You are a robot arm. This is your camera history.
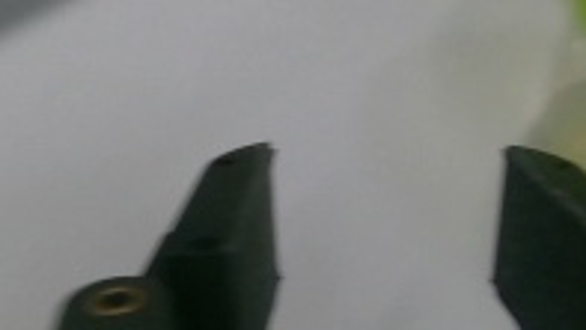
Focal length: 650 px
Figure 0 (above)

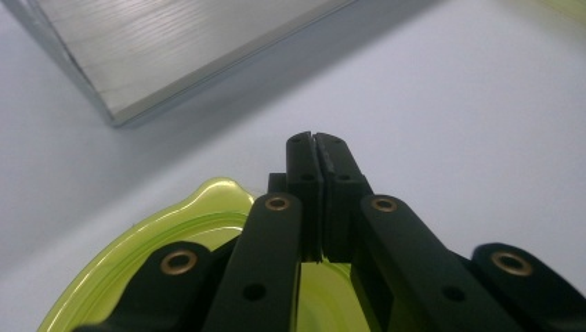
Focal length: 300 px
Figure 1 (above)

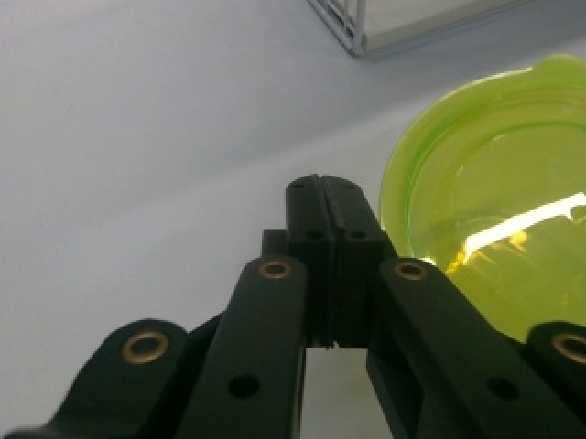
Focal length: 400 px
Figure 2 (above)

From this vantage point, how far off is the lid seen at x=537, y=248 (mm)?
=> 151 millimeters
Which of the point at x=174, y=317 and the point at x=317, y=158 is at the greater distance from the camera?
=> the point at x=317, y=158
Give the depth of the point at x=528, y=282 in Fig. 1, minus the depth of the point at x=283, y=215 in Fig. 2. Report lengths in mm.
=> -121 millimeters
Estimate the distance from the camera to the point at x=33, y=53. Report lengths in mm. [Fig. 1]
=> 200 millimeters
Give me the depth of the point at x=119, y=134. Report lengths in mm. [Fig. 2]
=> 208 millimeters
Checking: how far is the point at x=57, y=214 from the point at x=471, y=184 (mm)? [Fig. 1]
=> 233 millimeters
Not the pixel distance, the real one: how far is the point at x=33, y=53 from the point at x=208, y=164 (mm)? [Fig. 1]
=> 147 millimeters
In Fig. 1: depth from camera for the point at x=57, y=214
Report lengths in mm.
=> 157 millimeters
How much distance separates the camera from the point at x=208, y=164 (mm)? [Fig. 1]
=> 175 millimeters
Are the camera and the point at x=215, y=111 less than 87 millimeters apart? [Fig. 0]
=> no
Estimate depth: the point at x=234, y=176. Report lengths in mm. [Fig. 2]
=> 189 millimeters
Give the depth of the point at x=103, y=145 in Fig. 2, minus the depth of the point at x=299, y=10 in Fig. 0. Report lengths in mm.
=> -41 millimeters
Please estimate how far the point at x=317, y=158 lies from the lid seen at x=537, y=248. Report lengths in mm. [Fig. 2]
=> 99 millimeters
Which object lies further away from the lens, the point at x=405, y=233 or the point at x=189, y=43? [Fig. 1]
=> the point at x=189, y=43
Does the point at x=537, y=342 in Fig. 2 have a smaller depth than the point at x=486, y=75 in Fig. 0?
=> yes
